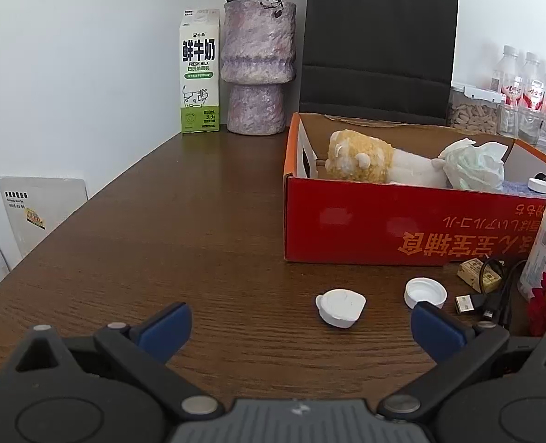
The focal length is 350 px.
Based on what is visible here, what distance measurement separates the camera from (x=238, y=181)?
1.360 ft

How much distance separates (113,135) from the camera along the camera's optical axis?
76.3cm

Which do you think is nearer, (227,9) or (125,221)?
(125,221)

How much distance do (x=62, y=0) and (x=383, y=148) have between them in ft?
2.799

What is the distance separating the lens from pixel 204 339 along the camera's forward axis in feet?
0.655

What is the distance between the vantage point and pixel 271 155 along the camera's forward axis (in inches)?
19.72

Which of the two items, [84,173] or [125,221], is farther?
[84,173]

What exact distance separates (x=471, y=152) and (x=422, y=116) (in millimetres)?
276

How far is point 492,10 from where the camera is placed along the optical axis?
0.498 m

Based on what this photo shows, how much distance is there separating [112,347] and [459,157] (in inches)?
12.59

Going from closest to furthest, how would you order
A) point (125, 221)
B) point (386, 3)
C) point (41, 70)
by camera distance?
1. point (125, 221)
2. point (386, 3)
3. point (41, 70)

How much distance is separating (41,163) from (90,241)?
2.518 ft

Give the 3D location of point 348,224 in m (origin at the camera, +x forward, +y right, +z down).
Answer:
(0.243, 0.054, 0.002)

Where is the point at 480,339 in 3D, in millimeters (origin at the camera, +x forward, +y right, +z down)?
(78, 56, 33)

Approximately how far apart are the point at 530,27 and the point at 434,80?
32.2cm

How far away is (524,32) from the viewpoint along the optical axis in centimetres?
50.0

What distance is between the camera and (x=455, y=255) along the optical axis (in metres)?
0.250

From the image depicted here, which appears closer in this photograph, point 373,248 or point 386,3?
point 373,248

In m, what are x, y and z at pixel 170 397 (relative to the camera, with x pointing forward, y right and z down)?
(0.062, -0.021, 0.036)

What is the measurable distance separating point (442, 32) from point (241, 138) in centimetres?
39.1

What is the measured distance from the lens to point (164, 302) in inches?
8.93

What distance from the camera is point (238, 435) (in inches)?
1.98

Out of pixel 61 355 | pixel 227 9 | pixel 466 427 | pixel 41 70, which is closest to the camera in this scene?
pixel 466 427
